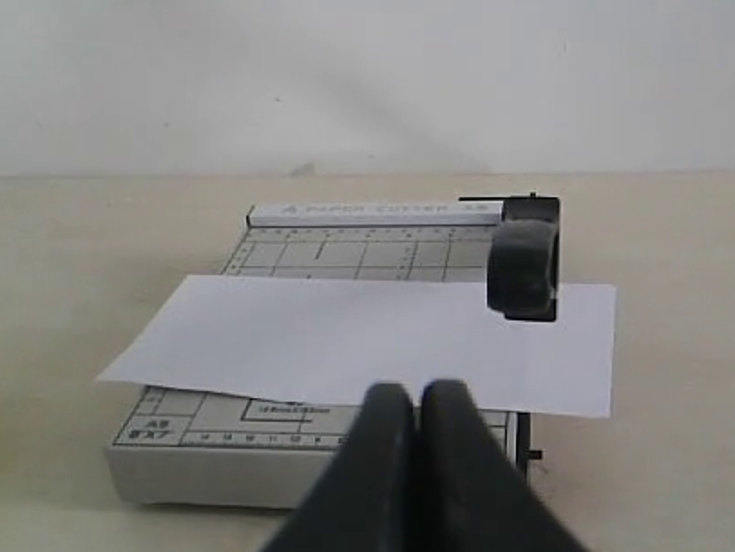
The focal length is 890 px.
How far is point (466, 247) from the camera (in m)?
0.526
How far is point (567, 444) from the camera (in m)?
0.426
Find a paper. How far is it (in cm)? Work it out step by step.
Position in the image: (276, 339)
Edge pixels: (144, 329), (612, 351)
Apparent size = √((612 − 144)² + (351 − 329)²) = 469 px
True size ≈ 24.1 cm
Depth = focal length × true size ÷ apparent size = 890 × 24.1 ÷ 469 = 45.7 cm
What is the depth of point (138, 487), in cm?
40.2
